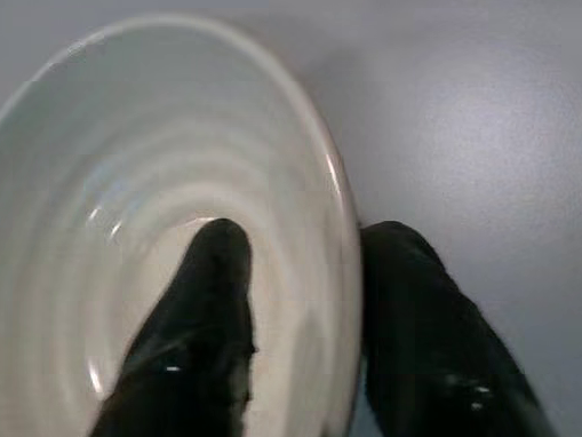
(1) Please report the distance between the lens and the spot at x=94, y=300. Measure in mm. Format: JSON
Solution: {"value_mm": 161}
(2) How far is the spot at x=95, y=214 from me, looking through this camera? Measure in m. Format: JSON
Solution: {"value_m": 0.158}
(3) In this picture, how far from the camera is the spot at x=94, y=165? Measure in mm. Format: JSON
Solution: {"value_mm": 151}
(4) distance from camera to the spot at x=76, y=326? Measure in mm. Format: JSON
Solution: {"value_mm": 160}
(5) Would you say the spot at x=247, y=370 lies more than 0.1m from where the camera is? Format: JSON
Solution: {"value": false}
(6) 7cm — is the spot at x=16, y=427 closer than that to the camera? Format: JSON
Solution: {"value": false}
